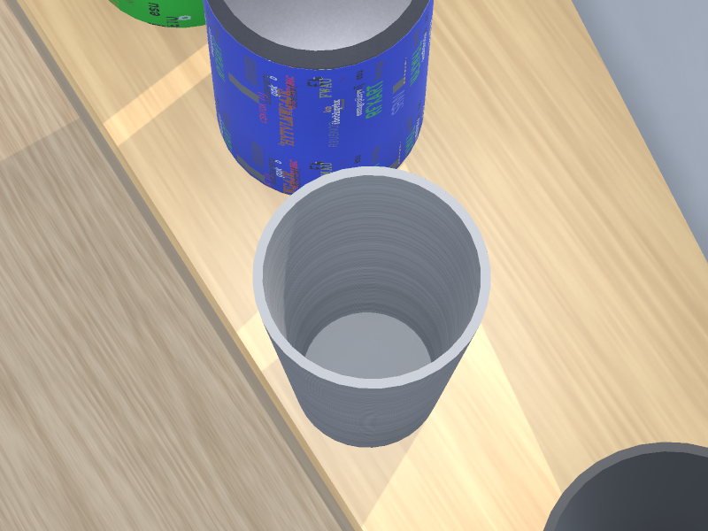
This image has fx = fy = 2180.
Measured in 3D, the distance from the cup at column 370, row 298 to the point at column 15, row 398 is 104 centimeters.
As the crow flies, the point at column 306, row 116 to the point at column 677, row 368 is 16 centimeters.
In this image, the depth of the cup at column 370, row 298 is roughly 74 centimeters.
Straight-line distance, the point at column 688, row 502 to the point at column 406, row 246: 12 centimeters.
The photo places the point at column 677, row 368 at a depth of 75 centimeters.
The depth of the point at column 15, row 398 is 173 centimeters.
